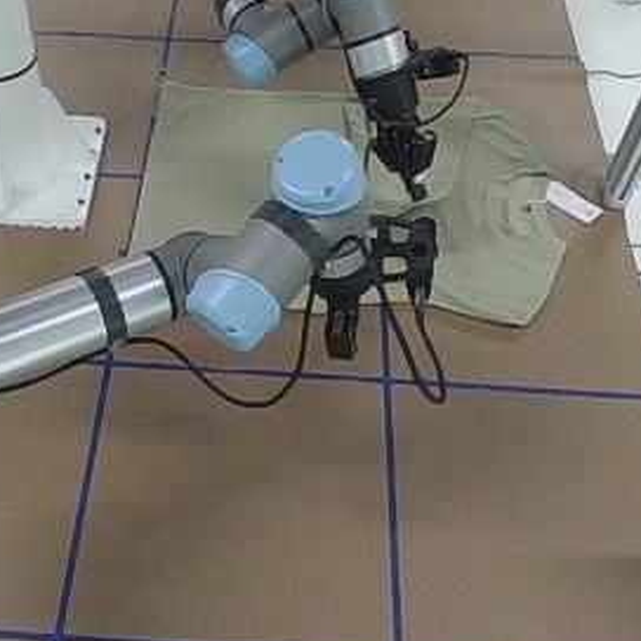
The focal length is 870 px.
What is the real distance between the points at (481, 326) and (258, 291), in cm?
66.8
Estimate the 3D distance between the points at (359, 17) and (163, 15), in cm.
77.0
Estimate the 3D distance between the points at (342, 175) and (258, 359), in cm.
55.7
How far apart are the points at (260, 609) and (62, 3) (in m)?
1.346
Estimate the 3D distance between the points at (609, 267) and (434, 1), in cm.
76.6
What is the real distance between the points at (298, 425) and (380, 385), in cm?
13.8
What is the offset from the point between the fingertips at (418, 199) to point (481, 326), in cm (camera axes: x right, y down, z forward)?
10.9, 17.6, 6.3
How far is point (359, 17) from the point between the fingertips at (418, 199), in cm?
25.9
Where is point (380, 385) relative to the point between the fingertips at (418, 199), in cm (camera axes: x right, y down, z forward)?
-5.4, 26.4, -0.4
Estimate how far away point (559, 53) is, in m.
1.695
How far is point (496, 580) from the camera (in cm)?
106.3
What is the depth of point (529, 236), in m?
1.392
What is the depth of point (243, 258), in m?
0.738
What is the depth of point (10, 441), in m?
1.176
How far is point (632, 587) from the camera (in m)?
1.058
